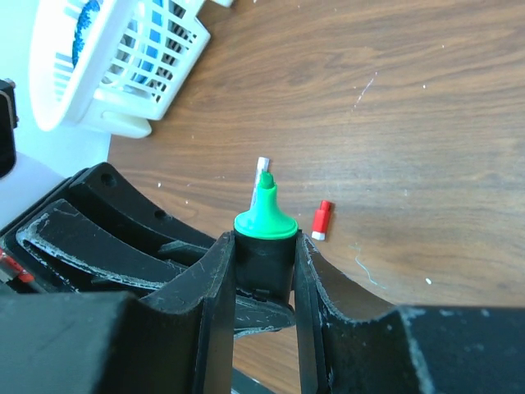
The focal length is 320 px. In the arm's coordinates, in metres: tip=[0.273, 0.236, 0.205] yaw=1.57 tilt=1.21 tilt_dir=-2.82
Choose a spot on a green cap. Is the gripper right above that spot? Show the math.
Green cap: at (265, 222)
Going straight down, the gripper lands at: (403, 256)
Offset right in the image ≈ 0.014 m, after correcting for the viewing angle (in raw pixels, the point is left of the landing spot)
Offset up in the image ≈ 0.005 m
Image right, in the arm's axes = (cos(yaw), sin(yaw)) = (cos(1.57), sin(1.57)) = (0.001, 1.000)
Image up, in the arm's axes = (-sin(yaw), cos(yaw)) = (-1.000, 0.001)
Move = offset right × image right + offset up × image up = 0.014 × (0.001, 1.000) + 0.005 × (-1.000, 0.001) = (-0.005, 0.014) m
New position = tip + move = (0.273, 0.236) + (-0.005, 0.014) = (0.268, 0.250) m
Distance to move = √((-0.005)² + 0.014²) = 0.015 m
Lined up (within 0.02 m)? 0.015 < 0.02, so yes
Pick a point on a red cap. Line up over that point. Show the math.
Red cap: at (321, 219)
Going straight down, the gripper lands at: (403, 256)
Offset right in the image ≈ -0.074 m
Offset up in the image ≈ 0.039 m
Image right, in the arm's axes = (cos(yaw), sin(yaw)) = (cos(1.57), sin(1.57)) = (0.001, 1.000)
Image up, in the arm's axes = (-sin(yaw), cos(yaw)) = (-1.000, 0.001)
Move = offset right × image right + offset up × image up = -0.074 × (0.001, 1.000) + 0.039 × (-1.000, 0.001) = (-0.039, -0.074) m
New position = tip + move = (0.273, 0.236) + (-0.039, -0.074) = (0.234, 0.162) m
Distance to move = √((-0.039)² + (-0.074)²) = 0.084 m
Lined up before the move (within 0.02 m)? 0.084 ≥ 0.02, so no
